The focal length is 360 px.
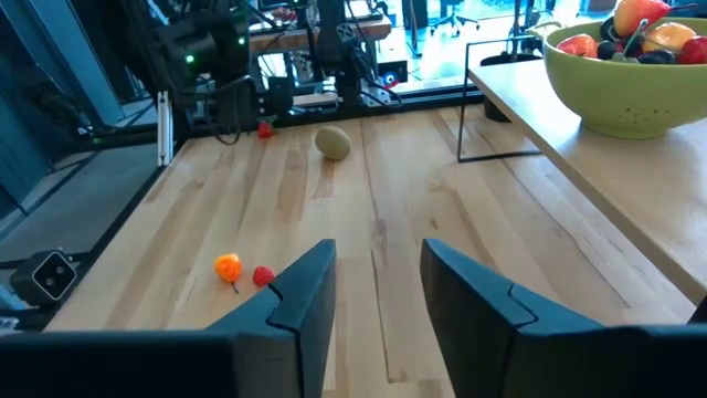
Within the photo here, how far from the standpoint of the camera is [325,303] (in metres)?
0.083

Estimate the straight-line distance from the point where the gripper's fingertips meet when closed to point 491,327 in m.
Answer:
0.047

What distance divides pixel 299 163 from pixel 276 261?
0.246 meters

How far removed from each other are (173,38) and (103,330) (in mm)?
354

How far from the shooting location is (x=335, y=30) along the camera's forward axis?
0.659 m

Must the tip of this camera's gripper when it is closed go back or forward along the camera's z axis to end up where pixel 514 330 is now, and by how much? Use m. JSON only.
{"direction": "back", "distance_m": 0.051}

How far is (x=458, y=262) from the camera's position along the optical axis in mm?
87

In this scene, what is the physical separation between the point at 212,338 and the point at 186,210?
57.4 centimetres

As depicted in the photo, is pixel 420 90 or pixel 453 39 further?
pixel 453 39

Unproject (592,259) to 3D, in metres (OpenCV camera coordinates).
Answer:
(0.260, 0.065, 0.387)

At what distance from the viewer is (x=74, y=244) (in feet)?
1.888

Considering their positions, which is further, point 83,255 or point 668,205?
point 83,255

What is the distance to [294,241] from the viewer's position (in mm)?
465

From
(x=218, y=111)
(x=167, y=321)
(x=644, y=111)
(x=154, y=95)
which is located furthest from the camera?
(x=154, y=95)

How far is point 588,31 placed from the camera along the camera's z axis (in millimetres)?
321

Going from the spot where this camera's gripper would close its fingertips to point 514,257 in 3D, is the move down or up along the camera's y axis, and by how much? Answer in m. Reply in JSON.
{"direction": "down", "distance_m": 0.046}

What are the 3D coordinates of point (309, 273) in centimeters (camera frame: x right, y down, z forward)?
(-1.0, 1.7, 8.1)

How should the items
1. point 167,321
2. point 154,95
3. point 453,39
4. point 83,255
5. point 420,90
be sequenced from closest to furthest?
1. point 167,321
2. point 83,255
3. point 154,95
4. point 420,90
5. point 453,39

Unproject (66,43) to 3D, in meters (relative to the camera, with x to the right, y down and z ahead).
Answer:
(-2.278, -1.238, 2.841)

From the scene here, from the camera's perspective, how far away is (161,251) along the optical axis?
47.8cm

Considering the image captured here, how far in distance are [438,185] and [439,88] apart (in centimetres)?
37.3

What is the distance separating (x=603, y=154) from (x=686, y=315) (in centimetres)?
18.2

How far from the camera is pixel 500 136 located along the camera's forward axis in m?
0.633

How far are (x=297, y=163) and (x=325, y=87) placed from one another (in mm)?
291

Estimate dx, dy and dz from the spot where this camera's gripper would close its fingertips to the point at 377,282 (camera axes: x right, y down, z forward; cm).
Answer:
(1.6, 7.3, 28.6)

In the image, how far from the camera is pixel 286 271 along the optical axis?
0.083m

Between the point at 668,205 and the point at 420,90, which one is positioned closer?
the point at 668,205
